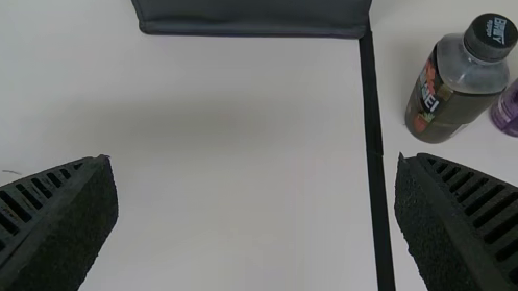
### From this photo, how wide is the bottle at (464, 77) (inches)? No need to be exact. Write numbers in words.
three inches

